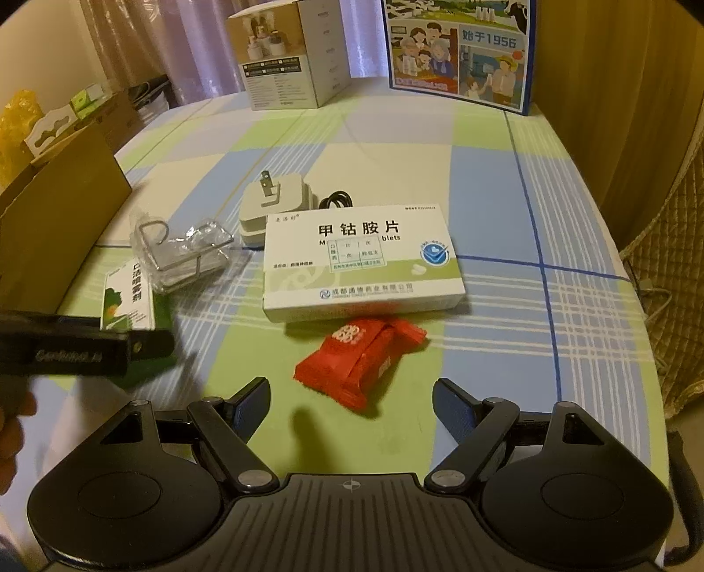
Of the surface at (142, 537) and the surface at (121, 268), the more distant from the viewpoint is the surface at (121, 268).
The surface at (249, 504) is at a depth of 0.049 m.
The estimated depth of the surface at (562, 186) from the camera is 0.271 m.
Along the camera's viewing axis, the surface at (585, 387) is 0.163 m out.
